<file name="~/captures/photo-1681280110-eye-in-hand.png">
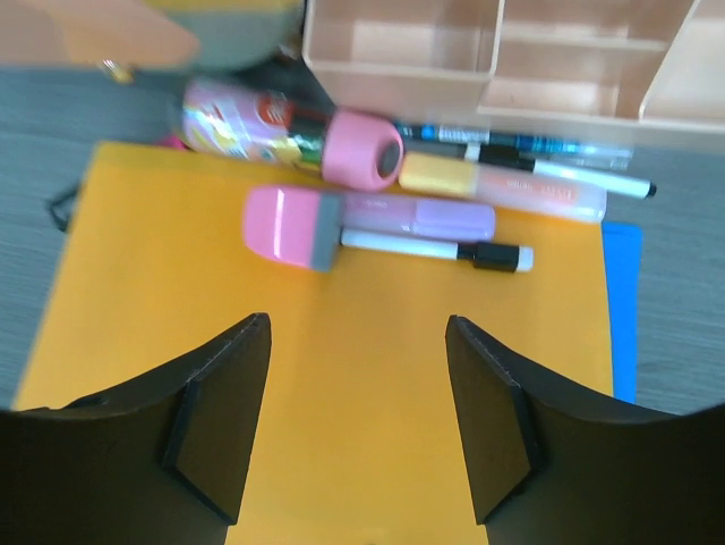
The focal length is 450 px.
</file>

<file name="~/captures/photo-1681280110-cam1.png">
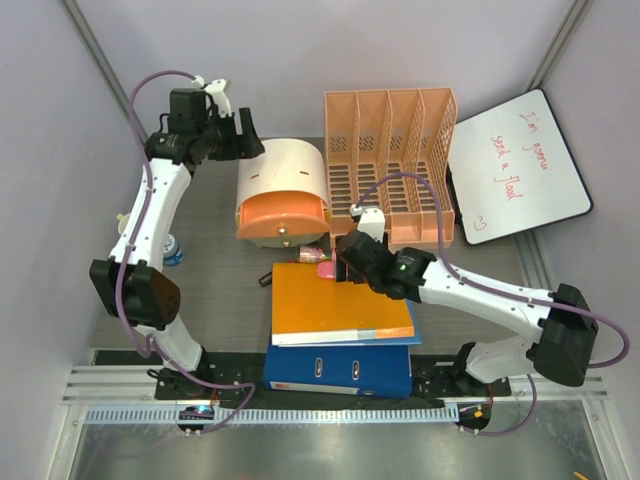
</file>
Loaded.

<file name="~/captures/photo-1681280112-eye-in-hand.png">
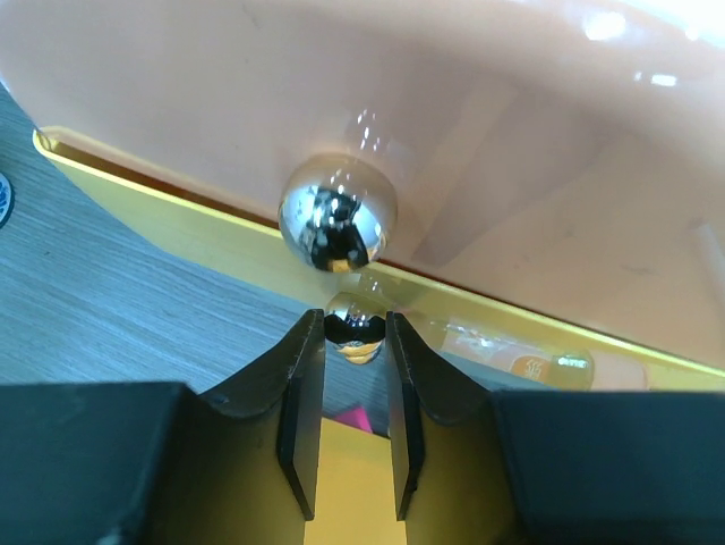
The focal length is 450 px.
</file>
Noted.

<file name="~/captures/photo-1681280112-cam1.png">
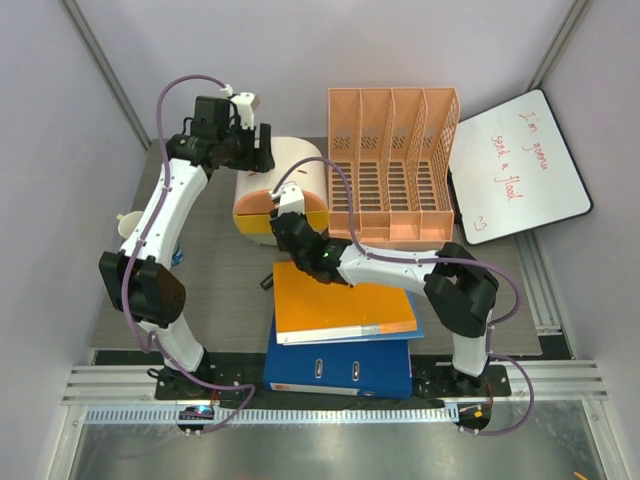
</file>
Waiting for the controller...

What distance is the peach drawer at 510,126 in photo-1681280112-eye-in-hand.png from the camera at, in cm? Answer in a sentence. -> The peach drawer at 510,126 in photo-1681280112-eye-in-hand.png appears at a camera distance of 7.6 cm.
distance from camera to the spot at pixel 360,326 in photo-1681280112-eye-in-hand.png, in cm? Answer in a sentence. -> The camera sees the spot at pixel 360,326 in photo-1681280112-eye-in-hand.png at a depth of 14.5 cm.
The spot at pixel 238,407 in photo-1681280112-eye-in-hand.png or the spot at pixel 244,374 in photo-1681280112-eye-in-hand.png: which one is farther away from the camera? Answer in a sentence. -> Measured from the camera, the farther of the spot at pixel 238,407 in photo-1681280112-eye-in-hand.png and the spot at pixel 244,374 in photo-1681280112-eye-in-hand.png is the spot at pixel 244,374 in photo-1681280112-eye-in-hand.png.
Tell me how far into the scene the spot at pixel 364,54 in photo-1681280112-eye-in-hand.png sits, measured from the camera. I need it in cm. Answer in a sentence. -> Looking through the camera, the spot at pixel 364,54 in photo-1681280112-eye-in-hand.png is about 7.5 cm away.
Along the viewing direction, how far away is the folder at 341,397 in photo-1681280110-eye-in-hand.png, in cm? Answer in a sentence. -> From the lens, the folder at 341,397 in photo-1681280110-eye-in-hand.png is about 23.8 cm away.
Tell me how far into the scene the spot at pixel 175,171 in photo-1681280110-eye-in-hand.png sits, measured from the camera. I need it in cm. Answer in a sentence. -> The picture puts the spot at pixel 175,171 in photo-1681280110-eye-in-hand.png at a depth of 27.7 cm.
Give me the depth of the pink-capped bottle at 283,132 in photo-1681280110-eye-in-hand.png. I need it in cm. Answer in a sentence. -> The pink-capped bottle at 283,132 in photo-1681280110-eye-in-hand.png lies at roughly 24.6 cm from the camera.
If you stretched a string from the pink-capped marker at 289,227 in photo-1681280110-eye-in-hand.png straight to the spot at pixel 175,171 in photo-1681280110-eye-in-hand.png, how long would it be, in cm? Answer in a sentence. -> The spot at pixel 175,171 in photo-1681280110-eye-in-hand.png lies at a distance from the pink-capped marker at 289,227 in photo-1681280110-eye-in-hand.png of about 9.5 cm.
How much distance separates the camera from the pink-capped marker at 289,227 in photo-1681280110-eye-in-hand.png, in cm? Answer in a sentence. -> Looking through the camera, the pink-capped marker at 289,227 in photo-1681280110-eye-in-hand.png is about 24.0 cm away.
